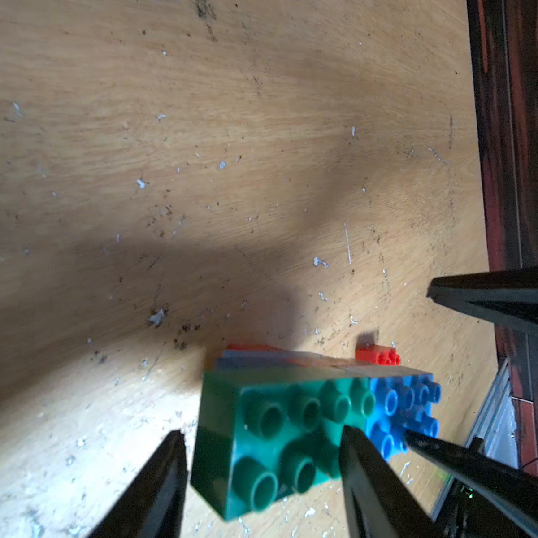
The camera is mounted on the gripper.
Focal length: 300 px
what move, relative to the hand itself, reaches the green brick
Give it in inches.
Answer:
right 0.2, up 0.5, back 0.1
